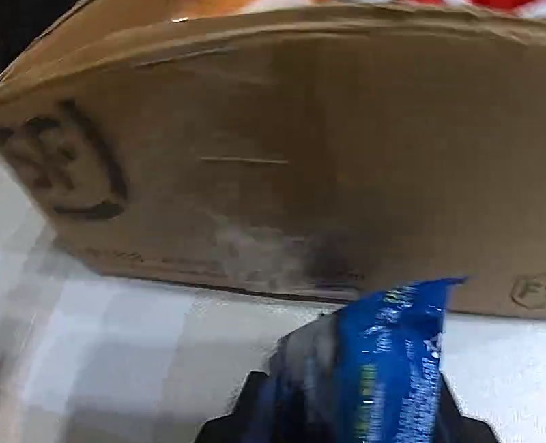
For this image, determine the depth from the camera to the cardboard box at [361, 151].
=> 9.9 cm
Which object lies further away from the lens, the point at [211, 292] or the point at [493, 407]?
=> the point at [211, 292]
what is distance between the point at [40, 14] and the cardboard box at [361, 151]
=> 221.9 cm
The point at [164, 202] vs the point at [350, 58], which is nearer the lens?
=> the point at [350, 58]
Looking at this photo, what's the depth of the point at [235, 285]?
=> 16.8 cm
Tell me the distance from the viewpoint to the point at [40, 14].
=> 165.6 cm
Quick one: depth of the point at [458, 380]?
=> 12.8 cm
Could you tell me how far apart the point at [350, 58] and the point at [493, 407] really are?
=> 11.8 cm
